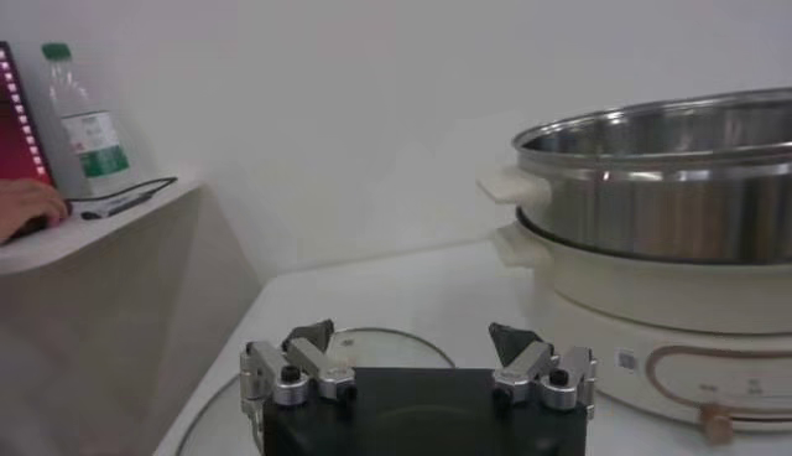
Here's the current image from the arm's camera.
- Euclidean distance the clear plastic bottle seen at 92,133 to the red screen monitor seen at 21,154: 17.7 cm
